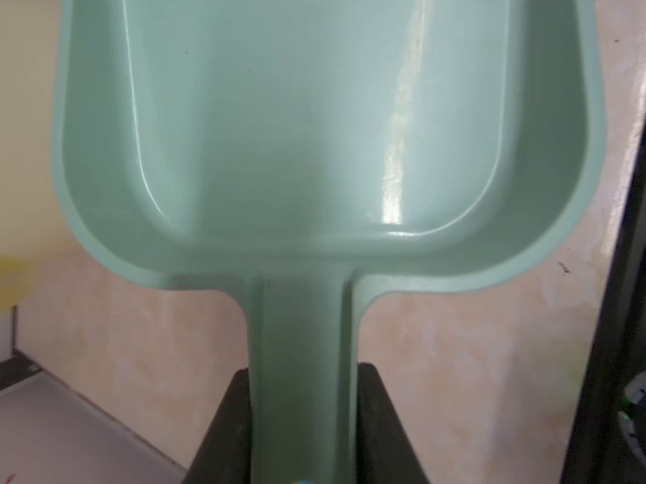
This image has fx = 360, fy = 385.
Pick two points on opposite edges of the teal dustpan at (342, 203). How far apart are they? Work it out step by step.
True span ≈ 12.5 cm
Edges: (61, 203), (586, 203)
Apparent span = 586 − 61 = 525 px
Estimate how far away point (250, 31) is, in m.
0.115
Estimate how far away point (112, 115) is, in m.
0.113
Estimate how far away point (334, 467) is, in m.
0.066
